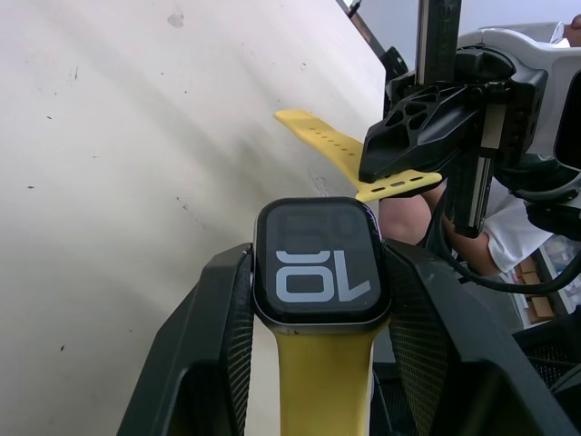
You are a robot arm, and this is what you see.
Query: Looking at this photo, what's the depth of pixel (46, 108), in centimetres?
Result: 12.6 centimetres
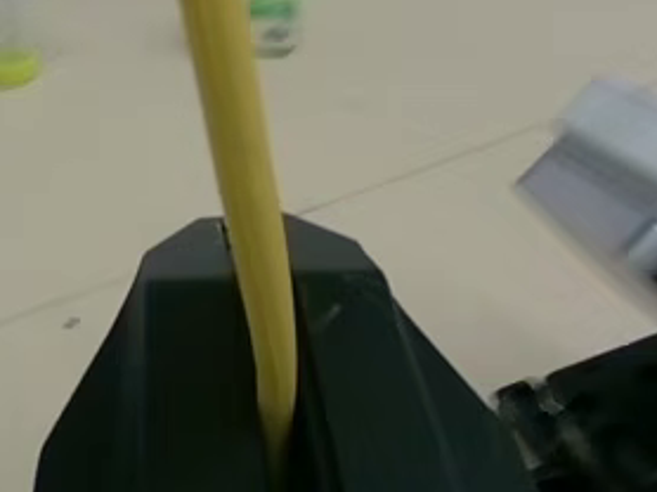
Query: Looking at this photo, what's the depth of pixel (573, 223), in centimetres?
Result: 17.1 centimetres
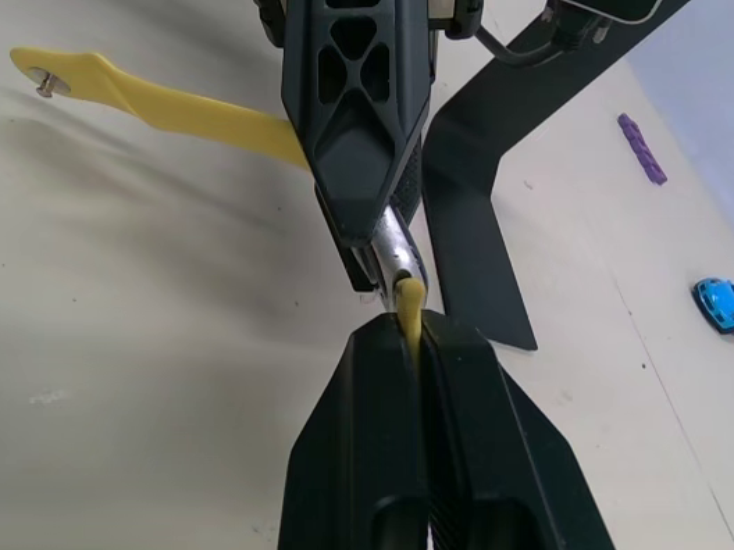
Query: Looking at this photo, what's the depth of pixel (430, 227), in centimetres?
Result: 26.3 centimetres
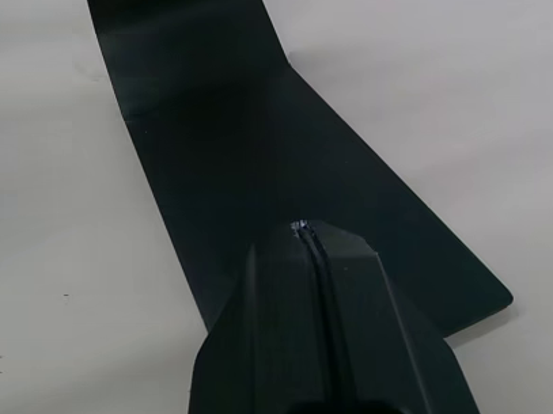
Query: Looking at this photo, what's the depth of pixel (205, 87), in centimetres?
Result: 15.6 centimetres
